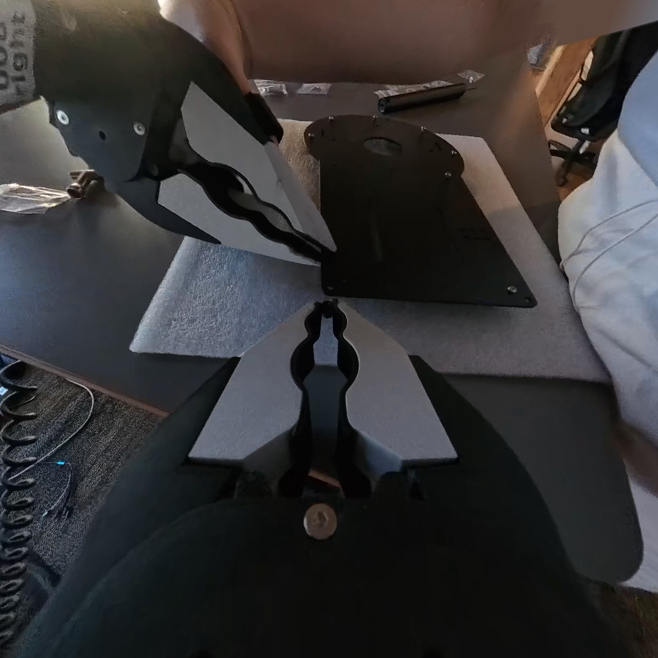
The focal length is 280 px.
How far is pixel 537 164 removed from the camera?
1.010ft

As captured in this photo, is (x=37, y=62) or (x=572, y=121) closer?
(x=37, y=62)

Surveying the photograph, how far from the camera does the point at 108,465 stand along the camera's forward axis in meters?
1.033

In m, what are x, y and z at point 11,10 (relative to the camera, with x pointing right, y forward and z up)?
(-0.122, 0.106, 0.122)

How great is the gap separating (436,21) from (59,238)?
0.306m

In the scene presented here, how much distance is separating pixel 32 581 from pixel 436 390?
1.401m

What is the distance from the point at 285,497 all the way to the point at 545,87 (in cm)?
320.9

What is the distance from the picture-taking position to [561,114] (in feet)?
7.493

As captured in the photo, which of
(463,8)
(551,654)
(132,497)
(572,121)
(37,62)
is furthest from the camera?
(572,121)

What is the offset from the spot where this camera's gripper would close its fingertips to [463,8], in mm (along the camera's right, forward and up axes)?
(93, 37, 206)

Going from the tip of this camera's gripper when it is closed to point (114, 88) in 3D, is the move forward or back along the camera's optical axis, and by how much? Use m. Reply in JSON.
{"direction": "back", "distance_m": 0.022}

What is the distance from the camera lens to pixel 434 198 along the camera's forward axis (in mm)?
230

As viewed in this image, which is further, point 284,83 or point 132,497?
point 284,83

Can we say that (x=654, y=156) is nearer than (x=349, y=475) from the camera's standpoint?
No

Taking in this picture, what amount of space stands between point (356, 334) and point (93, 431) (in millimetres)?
1424

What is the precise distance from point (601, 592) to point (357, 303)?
1486mm

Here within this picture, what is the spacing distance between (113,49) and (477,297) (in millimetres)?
217

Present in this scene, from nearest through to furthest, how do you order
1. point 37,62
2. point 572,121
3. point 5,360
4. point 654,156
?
point 37,62, point 654,156, point 5,360, point 572,121

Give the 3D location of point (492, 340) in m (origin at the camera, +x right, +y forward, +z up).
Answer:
(0.102, 0.171, -0.007)

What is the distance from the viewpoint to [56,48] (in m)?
0.125

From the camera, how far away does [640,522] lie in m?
0.134

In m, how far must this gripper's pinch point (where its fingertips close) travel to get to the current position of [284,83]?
0.424

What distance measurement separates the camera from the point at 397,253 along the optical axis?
0.184 meters

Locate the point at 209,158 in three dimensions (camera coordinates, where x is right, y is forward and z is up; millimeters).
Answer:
(-62, 143, 89)

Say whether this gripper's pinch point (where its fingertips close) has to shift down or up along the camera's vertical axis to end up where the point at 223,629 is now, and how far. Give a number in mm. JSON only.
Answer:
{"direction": "down", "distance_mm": 57}

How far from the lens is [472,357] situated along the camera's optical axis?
0.163 m

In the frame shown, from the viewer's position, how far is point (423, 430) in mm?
70
